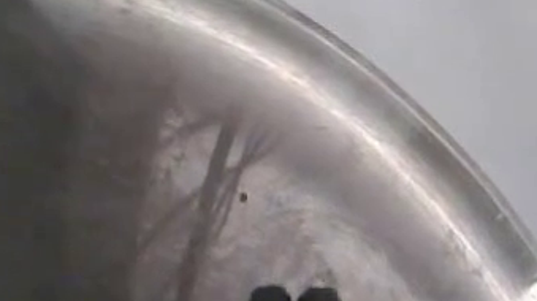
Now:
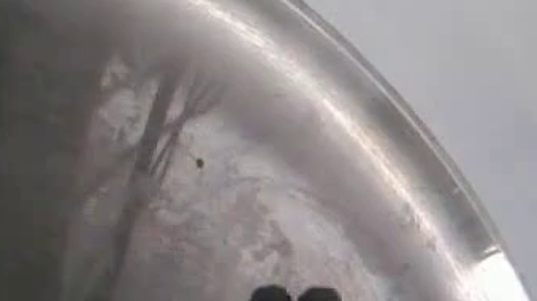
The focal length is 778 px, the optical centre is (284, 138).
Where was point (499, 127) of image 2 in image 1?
out of view
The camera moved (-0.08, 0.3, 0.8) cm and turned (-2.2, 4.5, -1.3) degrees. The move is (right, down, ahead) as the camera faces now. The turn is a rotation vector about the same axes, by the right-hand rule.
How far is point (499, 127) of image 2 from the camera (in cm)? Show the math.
In image 1: out of view, so can't triangulate
Depth by eye: about 23.7 cm
